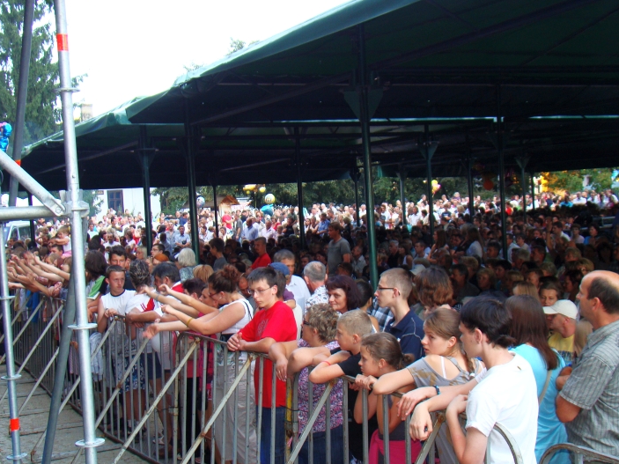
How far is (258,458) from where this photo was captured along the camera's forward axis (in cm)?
420

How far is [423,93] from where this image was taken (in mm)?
11379

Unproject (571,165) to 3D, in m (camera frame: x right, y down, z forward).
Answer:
(10.76, -2.75, 28.24)

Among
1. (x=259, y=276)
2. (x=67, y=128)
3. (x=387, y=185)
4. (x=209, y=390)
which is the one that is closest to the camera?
(x=67, y=128)

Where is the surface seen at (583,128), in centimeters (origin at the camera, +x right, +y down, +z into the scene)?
(683, -259, 1714)

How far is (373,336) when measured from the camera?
11.8 feet

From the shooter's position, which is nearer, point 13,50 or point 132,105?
point 132,105

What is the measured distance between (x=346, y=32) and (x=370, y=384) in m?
5.08

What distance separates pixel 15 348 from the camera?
1022 centimetres

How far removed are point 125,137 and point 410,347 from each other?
10.8 m

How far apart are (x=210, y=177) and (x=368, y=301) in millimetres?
16350

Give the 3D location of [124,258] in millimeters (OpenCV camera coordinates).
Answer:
(-2566, 367, 9416)

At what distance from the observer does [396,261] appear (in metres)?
11.7

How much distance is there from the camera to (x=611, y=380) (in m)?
3.44

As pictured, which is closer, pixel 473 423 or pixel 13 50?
pixel 473 423

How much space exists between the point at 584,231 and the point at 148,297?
11.5m

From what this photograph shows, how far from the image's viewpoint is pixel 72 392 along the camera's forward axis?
7445mm

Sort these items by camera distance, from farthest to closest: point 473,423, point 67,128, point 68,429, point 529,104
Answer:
1. point 529,104
2. point 68,429
3. point 67,128
4. point 473,423

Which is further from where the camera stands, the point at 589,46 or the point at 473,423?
the point at 589,46

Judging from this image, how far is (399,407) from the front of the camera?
10.1ft

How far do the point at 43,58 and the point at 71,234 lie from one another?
145ft

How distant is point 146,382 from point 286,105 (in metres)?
6.84

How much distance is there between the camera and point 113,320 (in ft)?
21.6
